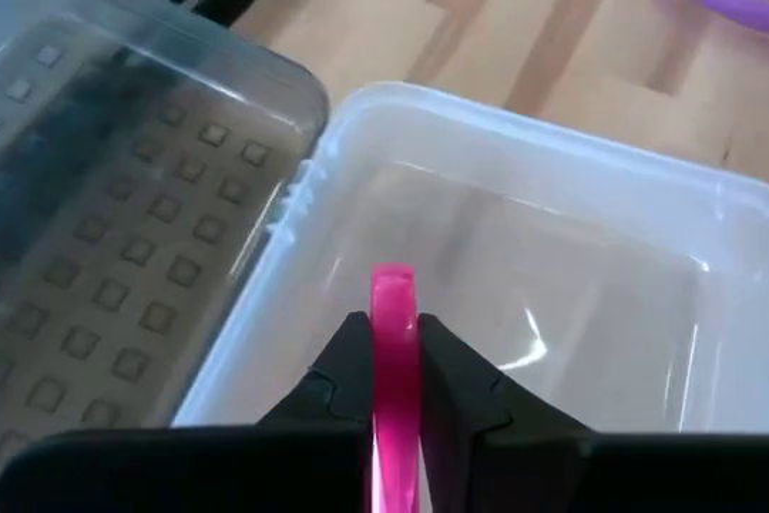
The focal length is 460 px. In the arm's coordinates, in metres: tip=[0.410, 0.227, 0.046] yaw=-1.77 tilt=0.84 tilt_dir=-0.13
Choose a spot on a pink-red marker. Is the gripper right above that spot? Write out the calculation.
Pink-red marker: pixel (393, 364)
Spot straight below the gripper: (403, 341)
Error right in the picture ≈ -0.002 m
Error up in the picture ≈ -0.010 m
Picture right, in the arm's axes = (cos(yaw), sin(yaw)) = (cos(-1.77), sin(-1.77)) = (-0.198, -0.980)
Picture up, in the arm's axes = (-sin(yaw), cos(yaw)) = (0.980, -0.198)
Move = error right × picture right + error up × picture up = -0.002 × (-0.198, -0.980) + (-0.010) × (0.980, -0.198) = (-0.009, 0.004) m
New position = tip + move = (0.410, 0.227) + (-0.009, 0.004) = (0.401, 0.231) m
Length of the move = √((-0.009)² + 0.004²) = 0.010 m
Lined up (within 0.02 m)? 0.010 < 0.02, so yes
